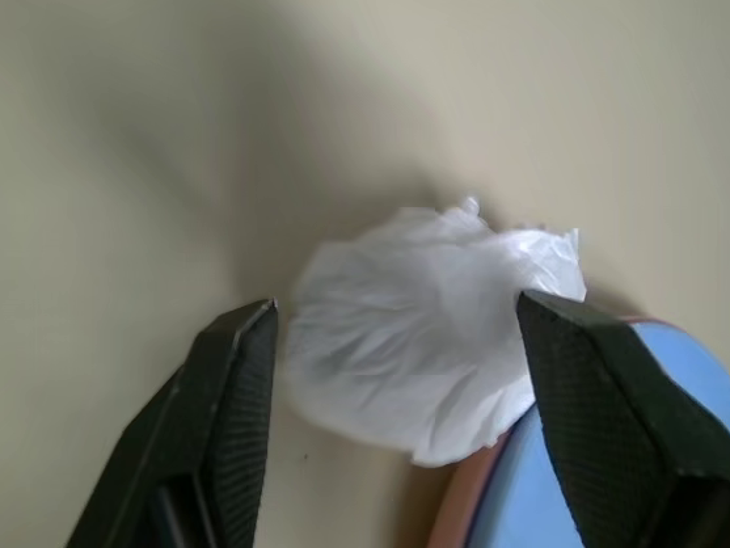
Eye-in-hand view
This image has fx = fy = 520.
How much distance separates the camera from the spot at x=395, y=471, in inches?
5.0 in from the camera.
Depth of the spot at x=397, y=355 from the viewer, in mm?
Roughly 107 mm.
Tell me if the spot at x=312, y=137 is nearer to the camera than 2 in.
no
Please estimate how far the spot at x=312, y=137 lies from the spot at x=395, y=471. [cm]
About 8.8 cm apart.
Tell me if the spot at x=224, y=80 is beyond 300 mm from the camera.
no
